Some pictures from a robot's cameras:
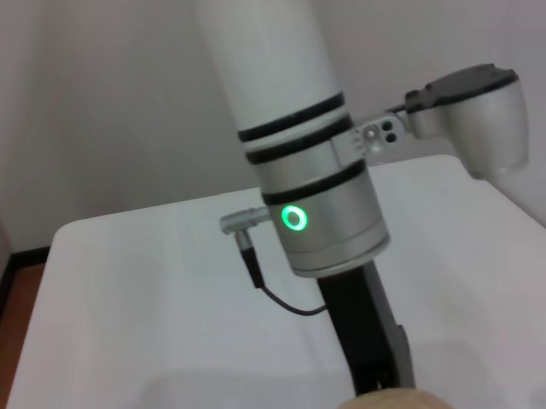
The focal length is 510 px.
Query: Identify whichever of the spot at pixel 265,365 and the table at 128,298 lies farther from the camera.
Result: The table at 128,298 is farther.
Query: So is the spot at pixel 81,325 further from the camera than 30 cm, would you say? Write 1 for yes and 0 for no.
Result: 1
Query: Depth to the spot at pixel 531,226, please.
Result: Somewhere near 61.1 cm.
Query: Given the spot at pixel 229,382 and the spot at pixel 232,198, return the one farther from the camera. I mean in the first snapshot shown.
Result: The spot at pixel 232,198, it's more distant.
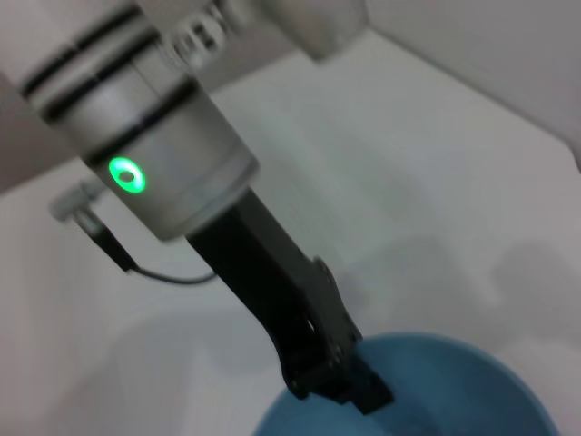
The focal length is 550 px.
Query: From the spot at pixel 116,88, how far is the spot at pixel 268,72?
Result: I'd say 53.0 cm.
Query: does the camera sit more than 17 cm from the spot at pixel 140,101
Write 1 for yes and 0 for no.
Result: 1
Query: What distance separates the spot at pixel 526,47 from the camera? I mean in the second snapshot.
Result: Approximately 50.3 cm.
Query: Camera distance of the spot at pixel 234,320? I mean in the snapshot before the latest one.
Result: 51.5 cm.
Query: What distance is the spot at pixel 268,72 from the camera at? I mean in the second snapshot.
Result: 73.1 cm from the camera.
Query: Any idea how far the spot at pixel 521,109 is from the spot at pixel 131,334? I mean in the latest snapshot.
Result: Roughly 42.8 cm in a straight line.
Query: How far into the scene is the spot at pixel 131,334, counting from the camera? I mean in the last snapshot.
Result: Estimated at 47.9 cm.
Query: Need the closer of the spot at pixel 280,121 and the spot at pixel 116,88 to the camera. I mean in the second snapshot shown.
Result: Pretty sure it's the spot at pixel 116,88.
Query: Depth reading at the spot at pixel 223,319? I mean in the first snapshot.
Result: The spot at pixel 223,319 sits about 51.8 cm away.
